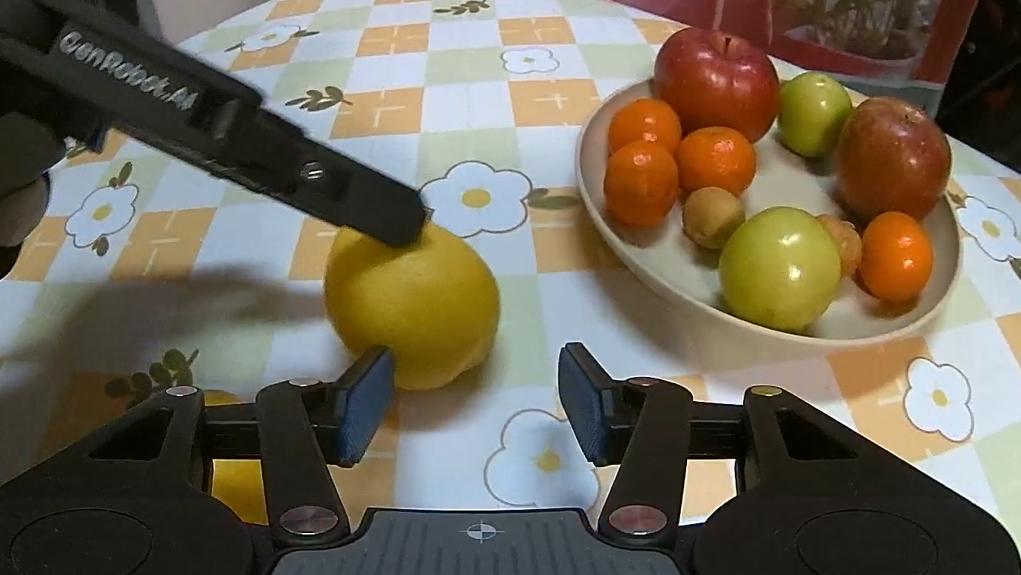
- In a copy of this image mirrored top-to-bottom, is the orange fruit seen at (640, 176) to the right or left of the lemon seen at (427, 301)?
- Right
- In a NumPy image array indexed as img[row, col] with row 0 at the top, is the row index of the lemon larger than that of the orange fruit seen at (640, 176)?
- Yes
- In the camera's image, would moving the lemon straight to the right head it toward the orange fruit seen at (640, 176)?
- Yes
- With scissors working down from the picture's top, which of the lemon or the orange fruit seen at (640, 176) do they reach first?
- The orange fruit
